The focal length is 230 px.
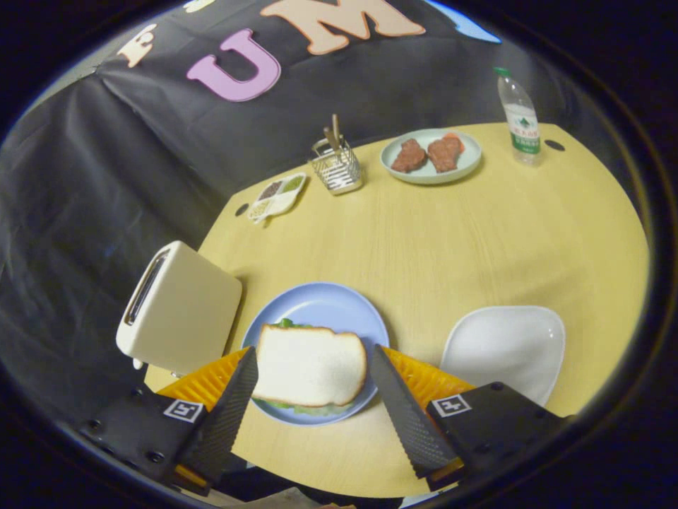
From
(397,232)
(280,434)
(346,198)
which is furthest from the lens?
(346,198)

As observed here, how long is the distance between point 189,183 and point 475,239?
95.6 cm

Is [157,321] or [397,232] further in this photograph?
[397,232]

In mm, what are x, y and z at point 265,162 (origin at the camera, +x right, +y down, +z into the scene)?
(-254, -377, 735)

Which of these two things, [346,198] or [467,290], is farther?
[346,198]

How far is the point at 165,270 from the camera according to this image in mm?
256

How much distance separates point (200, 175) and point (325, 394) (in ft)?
3.126

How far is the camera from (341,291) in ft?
0.937

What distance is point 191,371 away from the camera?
0.841ft

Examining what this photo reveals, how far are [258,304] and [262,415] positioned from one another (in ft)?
0.692

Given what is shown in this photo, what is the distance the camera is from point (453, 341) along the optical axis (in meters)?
0.201

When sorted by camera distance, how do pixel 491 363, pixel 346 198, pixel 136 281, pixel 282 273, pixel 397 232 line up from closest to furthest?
pixel 491 363, pixel 397 232, pixel 282 273, pixel 346 198, pixel 136 281

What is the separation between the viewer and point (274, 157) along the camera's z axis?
714mm

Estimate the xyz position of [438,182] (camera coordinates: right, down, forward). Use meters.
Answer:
(0.169, -0.139, 0.345)

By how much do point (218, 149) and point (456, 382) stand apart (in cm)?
92.3

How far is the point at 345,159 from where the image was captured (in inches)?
16.51

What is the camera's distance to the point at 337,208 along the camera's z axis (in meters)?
0.437

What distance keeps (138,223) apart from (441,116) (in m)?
1.016

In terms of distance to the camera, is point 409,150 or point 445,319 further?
point 409,150

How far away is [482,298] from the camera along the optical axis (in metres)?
0.221

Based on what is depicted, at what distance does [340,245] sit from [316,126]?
49.4cm

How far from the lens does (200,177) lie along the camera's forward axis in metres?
0.779

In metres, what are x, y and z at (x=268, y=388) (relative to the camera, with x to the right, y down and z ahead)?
(-0.077, 0.175, 0.213)
